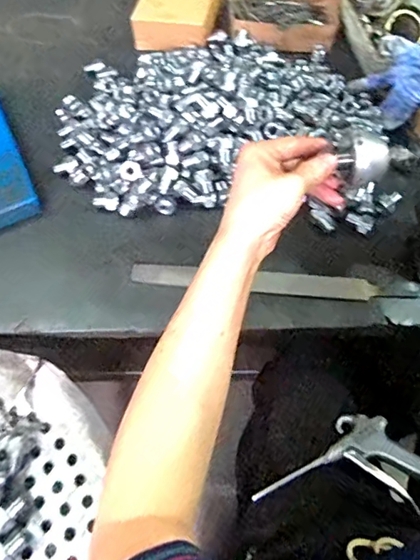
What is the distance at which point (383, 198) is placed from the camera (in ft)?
1.836

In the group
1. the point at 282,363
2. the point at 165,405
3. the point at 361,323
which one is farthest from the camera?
the point at 282,363

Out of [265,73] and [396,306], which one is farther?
[265,73]

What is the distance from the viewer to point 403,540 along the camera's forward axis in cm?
52.0

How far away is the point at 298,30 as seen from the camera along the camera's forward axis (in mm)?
694

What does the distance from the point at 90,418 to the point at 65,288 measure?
135 mm

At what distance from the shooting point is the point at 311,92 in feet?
2.049

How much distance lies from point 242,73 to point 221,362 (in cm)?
37.6

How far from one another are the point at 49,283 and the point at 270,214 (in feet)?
0.945

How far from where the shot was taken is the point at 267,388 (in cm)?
65.5

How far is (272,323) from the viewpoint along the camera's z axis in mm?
521

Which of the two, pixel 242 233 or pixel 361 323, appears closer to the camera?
pixel 242 233

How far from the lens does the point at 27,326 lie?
524mm

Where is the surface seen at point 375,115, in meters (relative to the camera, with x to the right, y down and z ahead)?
(0.230, -0.230, 0.638)

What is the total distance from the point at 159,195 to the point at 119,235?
6.6 cm

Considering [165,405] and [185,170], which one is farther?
[185,170]

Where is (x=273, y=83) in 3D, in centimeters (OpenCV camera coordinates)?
(8.3, -26.0, 59.8)

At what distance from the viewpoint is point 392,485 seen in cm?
55.8

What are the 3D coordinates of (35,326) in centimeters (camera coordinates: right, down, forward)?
(-18.3, 4.4, 52.3)

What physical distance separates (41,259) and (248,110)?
0.297 m

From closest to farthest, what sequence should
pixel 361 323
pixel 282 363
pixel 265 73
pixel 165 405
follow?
1. pixel 165 405
2. pixel 361 323
3. pixel 265 73
4. pixel 282 363

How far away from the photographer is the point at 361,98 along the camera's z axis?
64.8 centimetres

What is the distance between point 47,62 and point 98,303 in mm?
430
